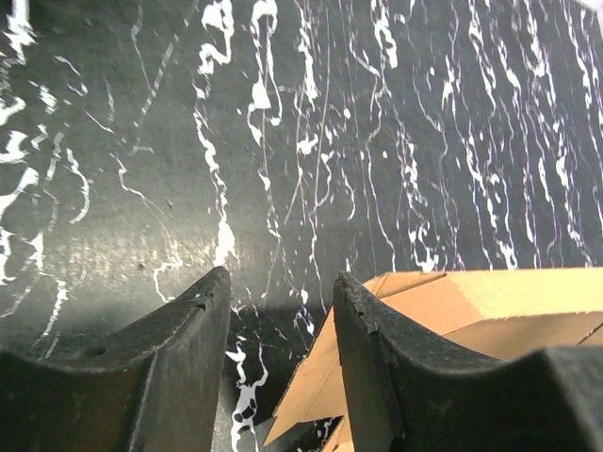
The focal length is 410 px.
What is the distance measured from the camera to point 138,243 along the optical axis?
0.739 feet

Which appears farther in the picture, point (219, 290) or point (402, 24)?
point (402, 24)

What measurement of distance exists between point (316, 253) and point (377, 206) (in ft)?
0.249

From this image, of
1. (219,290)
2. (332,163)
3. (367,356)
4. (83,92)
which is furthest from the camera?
(332,163)

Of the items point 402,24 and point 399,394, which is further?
point 402,24

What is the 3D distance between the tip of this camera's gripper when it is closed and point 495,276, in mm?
119

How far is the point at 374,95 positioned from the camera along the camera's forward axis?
0.356 metres

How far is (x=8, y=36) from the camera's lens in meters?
0.205

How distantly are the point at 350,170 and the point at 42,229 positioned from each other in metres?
0.216

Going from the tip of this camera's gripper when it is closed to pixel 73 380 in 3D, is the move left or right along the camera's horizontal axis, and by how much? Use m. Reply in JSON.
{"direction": "left", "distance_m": 0.017}

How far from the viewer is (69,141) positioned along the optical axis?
0.701ft

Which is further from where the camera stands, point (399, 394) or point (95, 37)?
point (95, 37)

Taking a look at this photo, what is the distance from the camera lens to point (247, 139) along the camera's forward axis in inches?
10.90

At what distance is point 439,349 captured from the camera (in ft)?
0.258

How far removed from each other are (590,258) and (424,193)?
12.69 inches

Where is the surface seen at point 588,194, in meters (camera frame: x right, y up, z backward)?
(0.394, 0.043, -0.569)

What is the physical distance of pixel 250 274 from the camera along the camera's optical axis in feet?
0.857

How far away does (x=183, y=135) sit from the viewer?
0.251 m

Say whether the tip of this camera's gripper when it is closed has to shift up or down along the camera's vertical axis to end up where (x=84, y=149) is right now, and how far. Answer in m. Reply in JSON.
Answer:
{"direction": "up", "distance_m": 0.061}

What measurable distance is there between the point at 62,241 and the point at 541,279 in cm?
25.0

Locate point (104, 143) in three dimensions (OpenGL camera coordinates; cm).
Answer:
(-11.1, 4.6, -22.4)

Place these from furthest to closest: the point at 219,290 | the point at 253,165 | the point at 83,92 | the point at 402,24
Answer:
the point at 402,24, the point at 253,165, the point at 83,92, the point at 219,290

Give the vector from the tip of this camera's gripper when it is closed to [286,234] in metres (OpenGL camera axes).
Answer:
(-0.002, 0.014, -0.133)

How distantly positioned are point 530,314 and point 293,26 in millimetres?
259

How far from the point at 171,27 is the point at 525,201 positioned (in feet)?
1.348

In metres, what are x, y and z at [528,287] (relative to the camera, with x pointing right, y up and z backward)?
(0.114, -0.031, -0.208)

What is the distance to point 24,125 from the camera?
202mm
